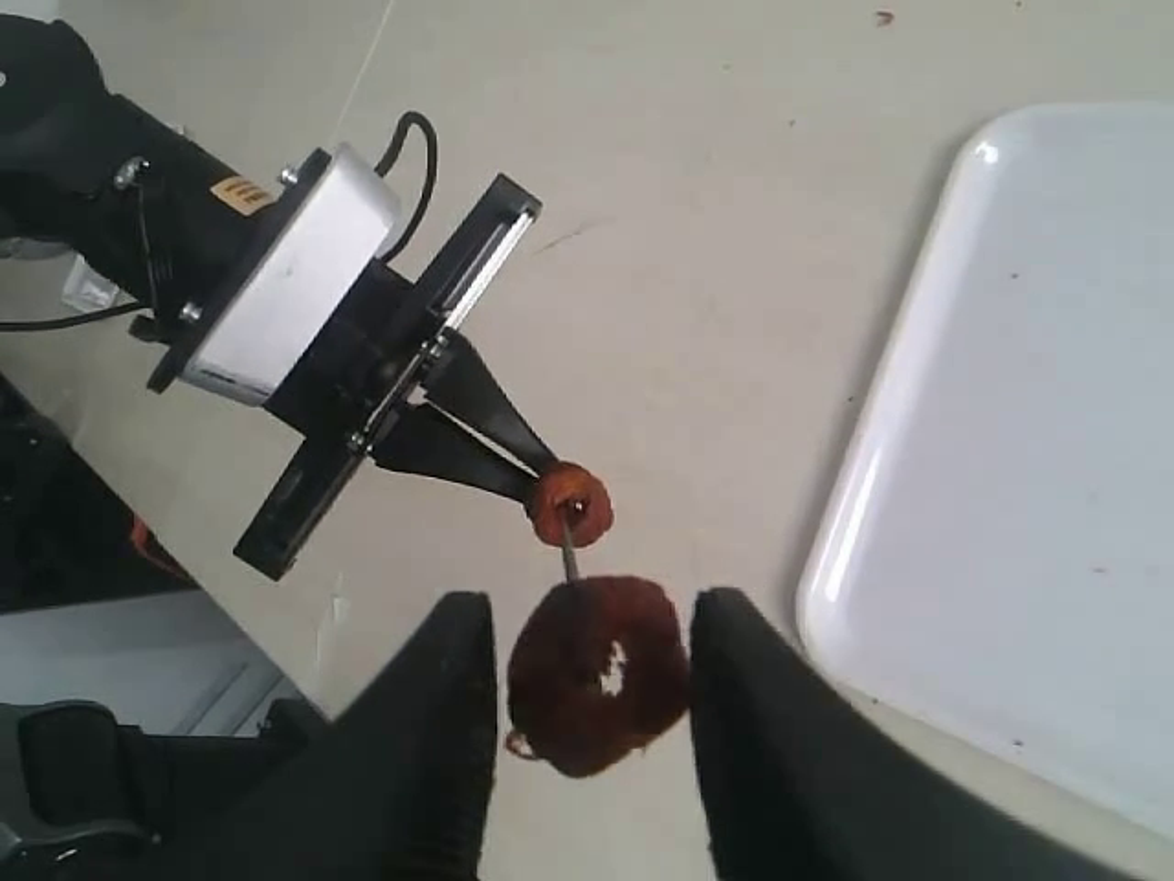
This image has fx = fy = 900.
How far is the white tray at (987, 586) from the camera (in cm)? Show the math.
Real size ≈ 26.4 cm
Edge pixels: (986, 129), (986, 749)
Size in the image = 749 - 129 = 620 px
Distance from the camera = focal length · real size / size in the image = 900 · 26.4 / 620 = 38.3 cm
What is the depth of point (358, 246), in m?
0.250
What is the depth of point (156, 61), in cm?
127.4
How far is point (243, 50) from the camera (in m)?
1.070
